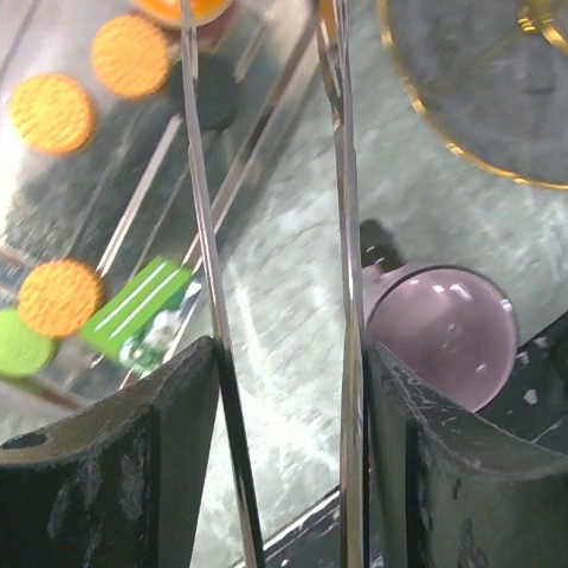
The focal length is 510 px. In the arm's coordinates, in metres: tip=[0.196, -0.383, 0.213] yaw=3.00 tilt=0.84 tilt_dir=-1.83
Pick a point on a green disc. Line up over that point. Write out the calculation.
Green disc: at (14, 343)
Spot straight below the gripper: (264, 295)
Offset right in the picture ≈ -0.159 m
Offset up in the picture ≈ -0.032 m
Picture right, in the arm's axes = (cos(yaw), sin(yaw)) = (cos(3.00), sin(3.00)) = (-0.990, 0.141)
Picture up, in the arm's axes = (-sin(yaw), cos(yaw)) = (-0.141, -0.990)
Move = offset right * picture right + offset up * picture up = -0.159 * (-0.990, 0.141) + (-0.032) * (-0.141, -0.990) = (0.162, 0.009) m
Target = tip + move = (0.196, -0.383) + (0.162, 0.009) = (0.358, -0.374) m
Length of the move = sqrt(0.162^2 + 0.009^2) = 0.162 m
Already lined up (within 0.02 m)? 0.162 >= 0.02, so no
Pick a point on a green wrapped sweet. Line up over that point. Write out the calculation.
Green wrapped sweet: at (142, 310)
Spot straight below the gripper: (264, 295)
Offset right in the picture ≈ -0.075 m
Offset up in the picture ≈ -0.008 m
Picture right, in the arm's axes = (cos(yaw), sin(yaw)) = (cos(3.00), sin(3.00)) = (-0.990, 0.141)
Picture up, in the arm's axes = (-sin(yaw), cos(yaw)) = (-0.141, -0.990)
Move = offset right * picture right + offset up * picture up = -0.075 * (-0.990, 0.141) + (-0.008) * (-0.141, -0.990) = (0.075, -0.003) m
Target = tip + move = (0.196, -0.383) + (0.075, -0.003) = (0.271, -0.386) m
Length of the move = sqrt(0.075^2 + (-0.003)^2) = 0.075 m
Already lined up (within 0.02 m)? 0.075 >= 0.02, so no
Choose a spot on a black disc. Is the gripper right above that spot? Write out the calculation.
Black disc: at (215, 99)
Spot straight below the gripper: (264, 295)
Offset right in the picture ≈ -0.032 m
Offset up in the picture ≈ 0.125 m
Picture right, in the arm's axes = (cos(yaw), sin(yaw)) = (cos(3.00), sin(3.00)) = (-0.990, 0.141)
Picture up, in the arm's axes = (-sin(yaw), cos(yaw)) = (-0.141, -0.990)
Move = offset right * picture right + offset up * picture up = -0.032 * (-0.990, 0.141) + 0.125 * (-0.141, -0.990) = (0.014, -0.128) m
Target = tip + move = (0.196, -0.383) + (0.014, -0.128) = (0.210, -0.511) m
Length of the move = sqrt(0.014^2 + (-0.128)^2) = 0.129 m
Lined up (within 0.02 m)? 0.129 >= 0.02, so no
